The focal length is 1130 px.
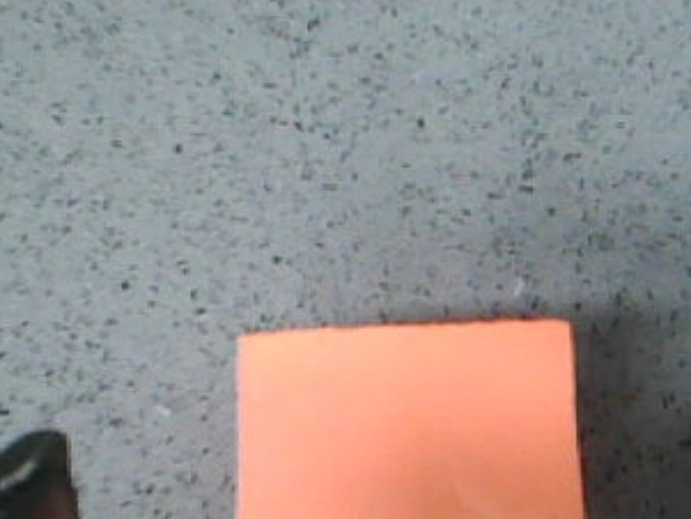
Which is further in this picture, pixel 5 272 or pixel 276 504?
pixel 5 272

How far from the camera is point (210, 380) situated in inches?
10.34

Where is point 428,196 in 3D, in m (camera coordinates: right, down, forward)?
(0.020, -0.015, 0.274)

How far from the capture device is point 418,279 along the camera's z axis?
0.267 metres

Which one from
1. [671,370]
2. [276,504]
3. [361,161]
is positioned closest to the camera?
[276,504]

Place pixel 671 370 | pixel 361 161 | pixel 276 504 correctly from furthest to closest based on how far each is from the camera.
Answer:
pixel 361 161, pixel 671 370, pixel 276 504

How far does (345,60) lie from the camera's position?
287 mm

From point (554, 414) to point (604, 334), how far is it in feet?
0.233

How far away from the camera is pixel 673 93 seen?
0.279m

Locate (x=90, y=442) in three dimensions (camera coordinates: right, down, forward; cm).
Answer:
(-5.6, 4.0, 26.0)

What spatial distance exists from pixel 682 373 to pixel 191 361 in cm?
11.3

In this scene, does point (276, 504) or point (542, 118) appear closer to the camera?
point (276, 504)

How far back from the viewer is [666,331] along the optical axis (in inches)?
10.23

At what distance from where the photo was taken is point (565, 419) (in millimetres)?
194

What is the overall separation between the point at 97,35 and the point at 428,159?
9.1 cm

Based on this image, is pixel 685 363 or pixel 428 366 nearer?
pixel 428 366

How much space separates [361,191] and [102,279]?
6.4 cm

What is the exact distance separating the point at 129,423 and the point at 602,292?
112mm

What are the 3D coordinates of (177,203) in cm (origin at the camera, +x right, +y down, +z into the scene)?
(-4.0, -1.4, 27.7)

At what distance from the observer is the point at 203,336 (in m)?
0.266

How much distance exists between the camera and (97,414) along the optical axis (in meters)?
0.262

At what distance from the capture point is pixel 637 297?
263 mm

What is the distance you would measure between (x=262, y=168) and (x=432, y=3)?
63 millimetres
